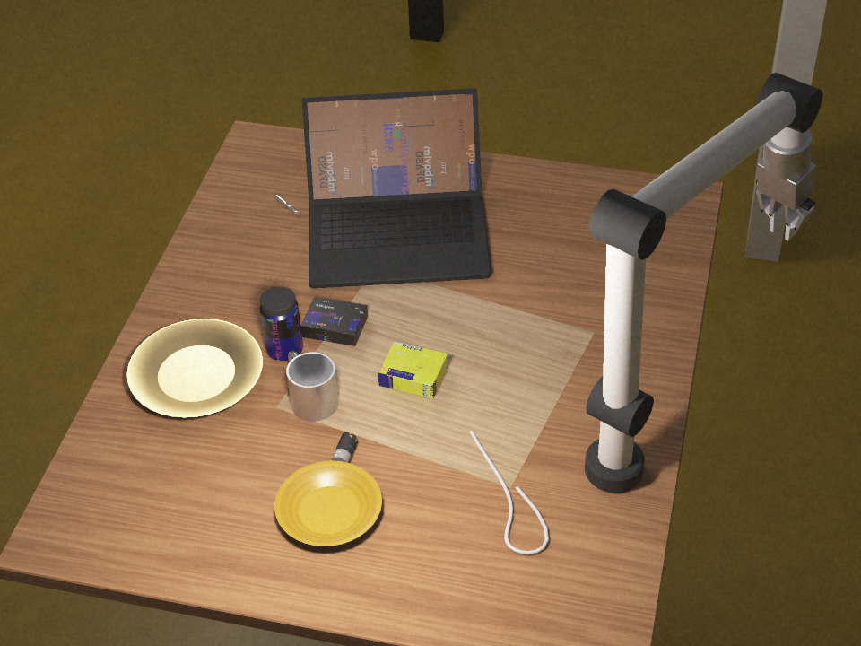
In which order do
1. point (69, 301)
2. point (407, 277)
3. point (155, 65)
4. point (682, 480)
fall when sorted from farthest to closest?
point (155, 65) > point (69, 301) > point (682, 480) > point (407, 277)

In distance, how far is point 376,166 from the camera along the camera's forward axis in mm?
2607

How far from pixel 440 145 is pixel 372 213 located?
0.561ft

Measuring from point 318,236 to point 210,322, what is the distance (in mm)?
270

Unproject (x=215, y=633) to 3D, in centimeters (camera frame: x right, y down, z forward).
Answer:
(-45.2, 65.4, 310.2)

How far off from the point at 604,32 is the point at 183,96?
132.5 cm

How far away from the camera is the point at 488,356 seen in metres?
2.358

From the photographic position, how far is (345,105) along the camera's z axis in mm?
2587

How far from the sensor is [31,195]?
13.590 ft

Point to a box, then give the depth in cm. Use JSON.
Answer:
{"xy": [334, 321], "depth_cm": 238.5}

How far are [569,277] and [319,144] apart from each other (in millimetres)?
505

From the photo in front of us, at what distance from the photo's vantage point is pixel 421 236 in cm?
254.8

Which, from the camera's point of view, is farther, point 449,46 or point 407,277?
point 449,46

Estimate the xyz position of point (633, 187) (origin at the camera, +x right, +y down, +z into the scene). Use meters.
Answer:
(0.364, -0.242, 2.643)

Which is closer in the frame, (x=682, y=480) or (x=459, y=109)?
(x=459, y=109)

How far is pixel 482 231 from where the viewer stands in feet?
8.376

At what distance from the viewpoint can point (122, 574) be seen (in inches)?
81.87

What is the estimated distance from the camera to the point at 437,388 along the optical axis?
2305mm
